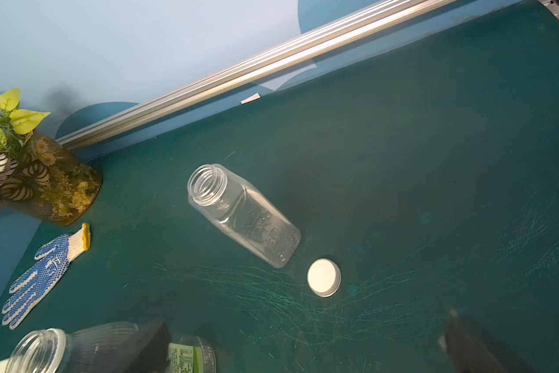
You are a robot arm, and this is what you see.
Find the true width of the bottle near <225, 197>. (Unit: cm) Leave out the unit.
5.5
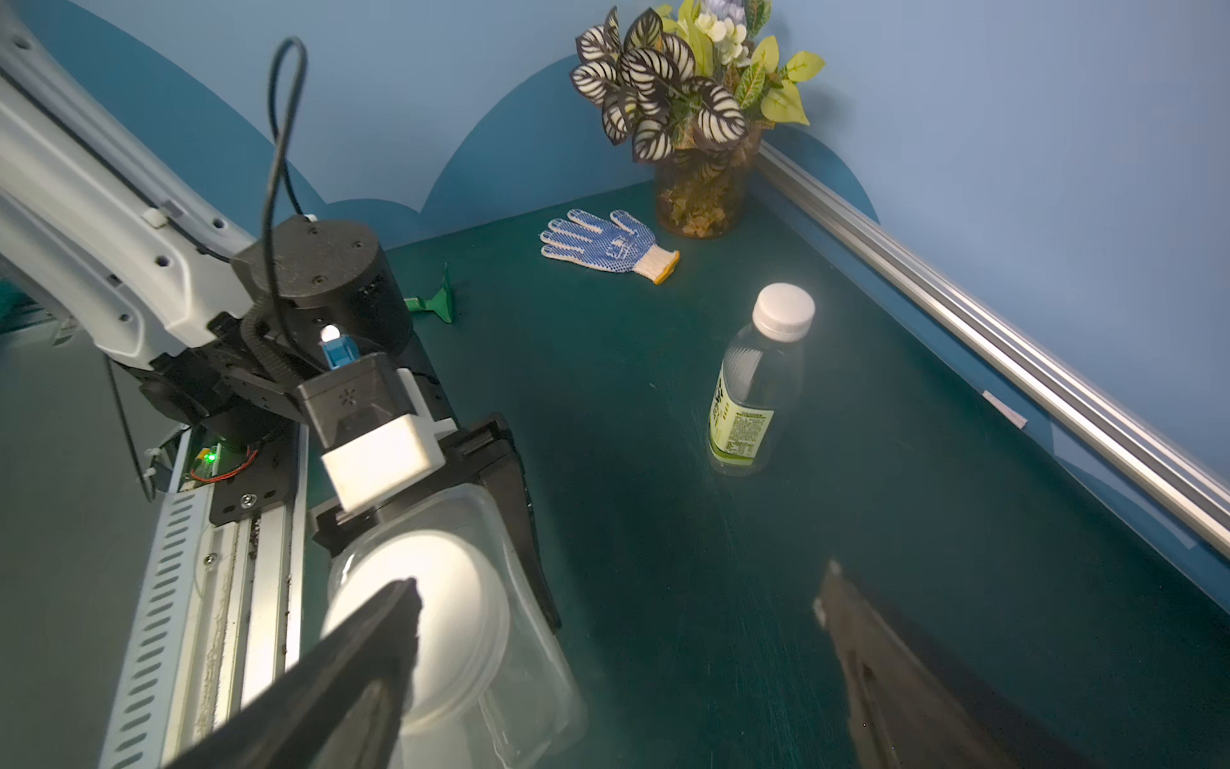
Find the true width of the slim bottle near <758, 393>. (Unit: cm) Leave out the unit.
6.4
